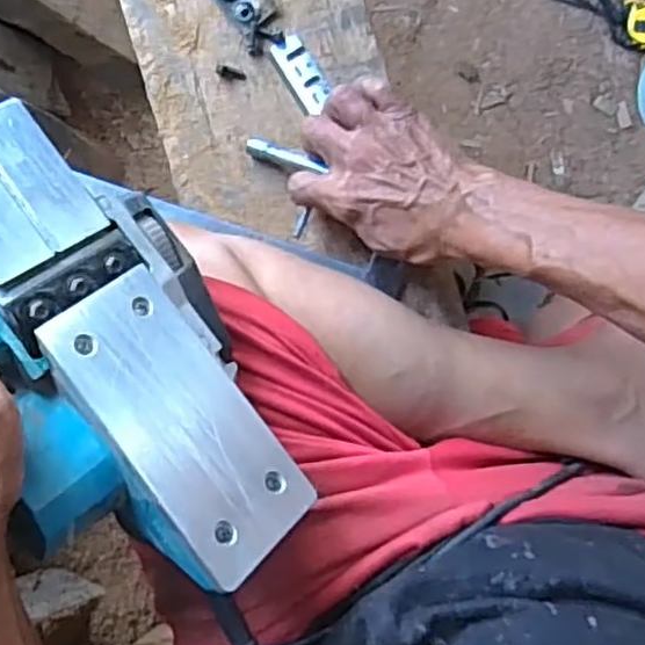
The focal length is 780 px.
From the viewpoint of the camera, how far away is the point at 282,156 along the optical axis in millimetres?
585

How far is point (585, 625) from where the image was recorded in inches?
16.98

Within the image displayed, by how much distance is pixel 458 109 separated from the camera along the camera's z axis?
48.37 inches

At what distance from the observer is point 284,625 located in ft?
1.564

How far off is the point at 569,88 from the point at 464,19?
0.194m

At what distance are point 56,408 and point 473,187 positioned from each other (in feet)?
0.942

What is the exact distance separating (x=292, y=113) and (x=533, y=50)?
75.6 centimetres

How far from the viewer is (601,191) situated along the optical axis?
4.134 ft

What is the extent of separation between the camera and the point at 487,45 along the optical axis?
1.220m

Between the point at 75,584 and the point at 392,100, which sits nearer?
the point at 392,100

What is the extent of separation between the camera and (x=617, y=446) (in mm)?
593

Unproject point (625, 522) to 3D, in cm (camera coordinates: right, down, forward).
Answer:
(18.6, 12.2, 53.9)

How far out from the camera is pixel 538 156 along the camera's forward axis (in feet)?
4.113

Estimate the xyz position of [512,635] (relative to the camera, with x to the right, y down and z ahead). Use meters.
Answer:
(0.093, 0.156, 0.434)

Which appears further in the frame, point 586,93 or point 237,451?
point 586,93

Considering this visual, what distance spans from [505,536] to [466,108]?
0.881m

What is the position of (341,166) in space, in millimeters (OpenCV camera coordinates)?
(12, -107, 526)

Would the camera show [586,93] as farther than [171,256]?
Yes

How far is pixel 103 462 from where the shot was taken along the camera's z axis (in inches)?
14.92

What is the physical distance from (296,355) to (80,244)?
16.3cm

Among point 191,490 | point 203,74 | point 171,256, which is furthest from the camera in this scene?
point 203,74

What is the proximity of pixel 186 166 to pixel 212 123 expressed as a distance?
4.0 cm

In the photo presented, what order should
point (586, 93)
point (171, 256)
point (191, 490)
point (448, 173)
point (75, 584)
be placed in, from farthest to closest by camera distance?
point (586, 93), point (75, 584), point (448, 173), point (171, 256), point (191, 490)
